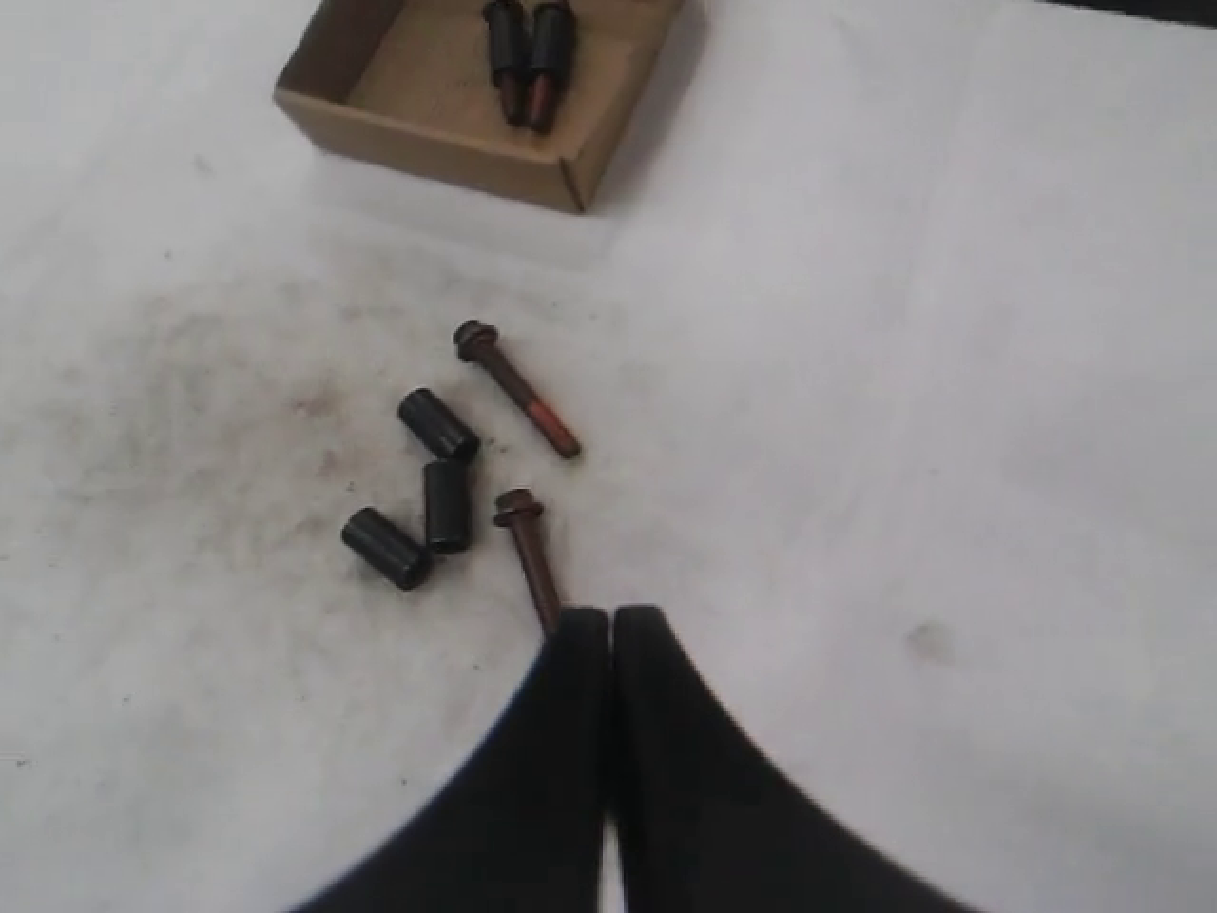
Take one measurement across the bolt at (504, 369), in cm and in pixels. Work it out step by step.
Physical span ≈ 6.8 cm
Edges: (460, 326), (573, 434)
Apparent span = √((573 - 460)² + (434 - 326)²) = 156 px
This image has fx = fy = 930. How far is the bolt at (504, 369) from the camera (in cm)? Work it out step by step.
Distance = focal length × physical span / apparent span = 930 × 6.8 / 156 = 40.5 cm
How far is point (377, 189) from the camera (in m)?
0.46
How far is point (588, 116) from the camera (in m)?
0.45
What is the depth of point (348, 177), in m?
0.46
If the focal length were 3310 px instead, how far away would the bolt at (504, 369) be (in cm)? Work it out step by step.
Distance = focal length × physical span / apparent span = 3310 × 6.8 / 156 = 144.3 cm
